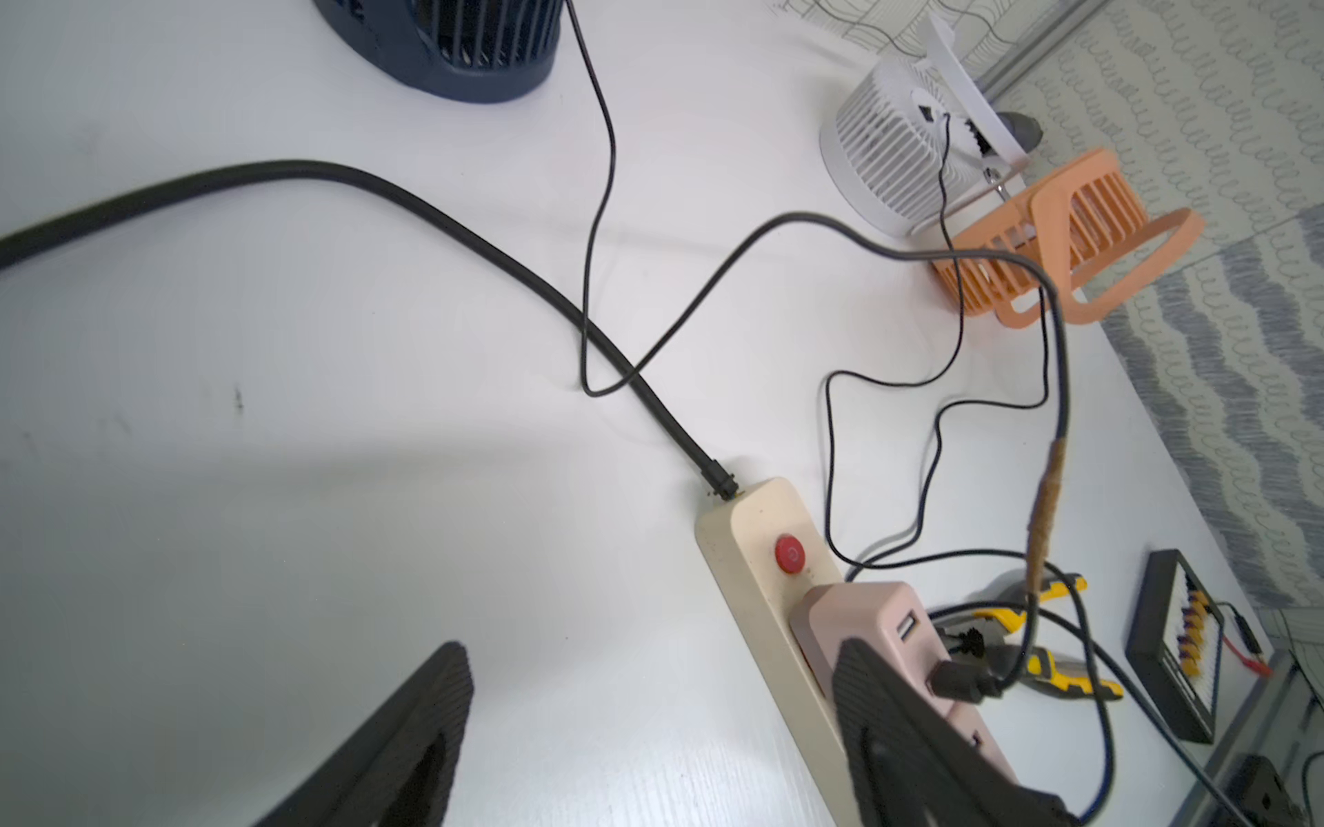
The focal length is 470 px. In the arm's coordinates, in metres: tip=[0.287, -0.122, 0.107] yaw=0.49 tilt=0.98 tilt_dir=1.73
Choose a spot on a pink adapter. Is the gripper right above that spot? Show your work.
Pink adapter: pixel (859, 615)
Going straight down, the gripper lands at: (540, 650)
Offset right in the image: about 0.103 m
Offset up in the image: about 0.011 m
Image right, in the arm's axes = (cos(yaw), sin(yaw)) = (cos(0.49), sin(0.49)) = (0.882, 0.471)
Image up, in the arm's axes = (-sin(yaw), cos(yaw)) = (-0.471, 0.882)
Move = offset right * image right + offset up * image up = 0.103 * (0.882, 0.471) + 0.011 * (-0.471, 0.882) = (0.086, 0.058) m
Goal = tip + move = (0.287, -0.122) + (0.086, 0.058) = (0.373, -0.064) m
Distance to move = sqrt(0.086^2 + 0.058^2) = 0.104 m
Lined up (within 0.02 m)? 0.104 >= 0.02, so no
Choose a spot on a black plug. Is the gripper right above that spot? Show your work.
Black plug: pixel (956, 683)
Going straight down, the gripper lands at: (540, 650)
Offset right in the image: about 0.120 m
Offset up in the image: about -0.009 m
Image right, in the arm's axes = (cos(yaw), sin(yaw)) = (cos(0.49), sin(0.49)) = (0.882, 0.471)
Image up, in the arm's axes = (-sin(yaw), cos(yaw)) = (-0.471, 0.882)
Move = offset right * image right + offset up * image up = 0.120 * (0.882, 0.471) + (-0.009) * (-0.471, 0.882) = (0.110, 0.049) m
Goal = tip + move = (0.287, -0.122) + (0.110, 0.049) = (0.397, -0.073) m
Distance to move = sqrt(0.110^2 + 0.049^2) = 0.120 m
Lined up (within 0.02 m)? 0.120 >= 0.02, so no
